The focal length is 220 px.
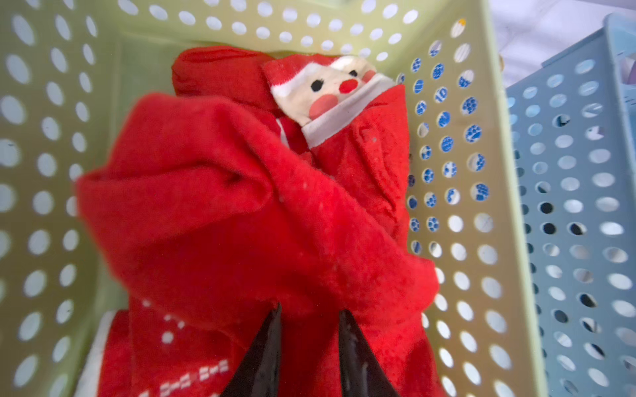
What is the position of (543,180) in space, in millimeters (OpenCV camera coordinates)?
(180, -11, 174)

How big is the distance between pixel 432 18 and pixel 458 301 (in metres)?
0.160

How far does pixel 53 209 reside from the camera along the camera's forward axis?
9.5 cm

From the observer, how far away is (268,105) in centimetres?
14.4

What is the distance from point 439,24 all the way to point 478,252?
128 mm

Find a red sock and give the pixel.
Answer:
(240, 205)

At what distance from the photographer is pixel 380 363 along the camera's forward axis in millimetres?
107

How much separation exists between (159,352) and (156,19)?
0.546 feet

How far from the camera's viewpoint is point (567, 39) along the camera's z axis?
287mm

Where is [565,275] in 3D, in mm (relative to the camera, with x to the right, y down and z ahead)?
(182, 54, 160)

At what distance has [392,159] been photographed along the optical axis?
114 mm

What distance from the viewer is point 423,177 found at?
15.0 centimetres

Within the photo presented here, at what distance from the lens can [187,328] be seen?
100 mm

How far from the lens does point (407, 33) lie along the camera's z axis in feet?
0.493

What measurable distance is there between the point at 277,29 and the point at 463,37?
110mm

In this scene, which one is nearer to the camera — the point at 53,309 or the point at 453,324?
the point at 53,309

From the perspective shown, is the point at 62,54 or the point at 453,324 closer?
the point at 62,54

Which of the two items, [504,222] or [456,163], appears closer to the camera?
[504,222]
